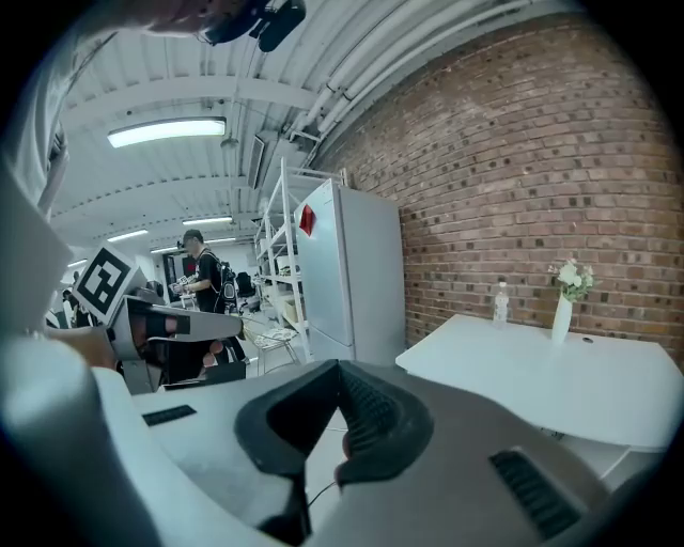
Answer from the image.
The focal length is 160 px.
Q1. Tell me how far into the scene pixel (343, 232) sits, measured from the camera. Reply in plain English.
A1. Estimated at 757 mm.

Q2. Pixel (322, 355) — depth? Reply in plain English.
A2. Around 1090 mm.

Q3. Distance of pixel (224, 211) from camera < 1700 mm? Answer yes or no.
A3. No.

Q4. Need to know the nearer one: pixel (232, 355) or pixel (310, 235). Reply in plain English.
A4. Pixel (310, 235), it seems.

